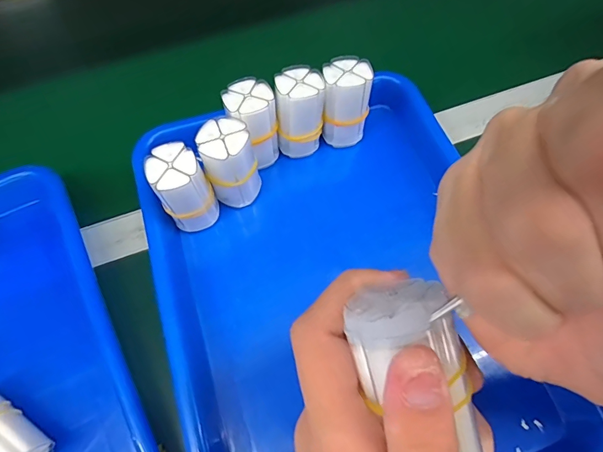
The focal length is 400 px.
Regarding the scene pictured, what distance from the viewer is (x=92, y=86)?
28.41 inches

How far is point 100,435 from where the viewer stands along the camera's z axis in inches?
10.95

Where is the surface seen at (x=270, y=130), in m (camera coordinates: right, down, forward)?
(-0.024, -0.075, 0.317)

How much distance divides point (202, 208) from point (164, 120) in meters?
0.582

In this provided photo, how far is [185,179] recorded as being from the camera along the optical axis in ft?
0.863

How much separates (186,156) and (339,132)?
0.445ft

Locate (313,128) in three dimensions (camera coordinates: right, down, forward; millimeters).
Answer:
(10, -79, 327)

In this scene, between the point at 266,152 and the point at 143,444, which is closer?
the point at 143,444

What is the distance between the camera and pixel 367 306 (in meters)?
0.142

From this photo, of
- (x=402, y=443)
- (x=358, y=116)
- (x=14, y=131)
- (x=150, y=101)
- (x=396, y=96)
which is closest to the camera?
(x=402, y=443)

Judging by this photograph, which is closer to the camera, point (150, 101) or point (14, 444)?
point (14, 444)

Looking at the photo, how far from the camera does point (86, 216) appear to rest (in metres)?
0.730

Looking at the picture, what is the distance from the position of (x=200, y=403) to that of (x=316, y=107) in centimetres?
22.1

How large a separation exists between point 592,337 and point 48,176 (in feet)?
1.227

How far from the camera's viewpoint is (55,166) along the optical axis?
28.05 inches

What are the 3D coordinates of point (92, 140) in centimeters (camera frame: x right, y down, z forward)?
(-37.6, -15.5, 73.5)

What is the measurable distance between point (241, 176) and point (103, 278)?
147 millimetres

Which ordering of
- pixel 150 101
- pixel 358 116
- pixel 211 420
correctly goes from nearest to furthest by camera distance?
1. pixel 211 420
2. pixel 358 116
3. pixel 150 101

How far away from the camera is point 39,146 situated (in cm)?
69.4

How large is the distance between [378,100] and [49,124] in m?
0.599

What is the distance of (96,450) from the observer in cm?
27.4

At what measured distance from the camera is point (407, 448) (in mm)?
112

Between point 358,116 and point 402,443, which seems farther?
point 358,116
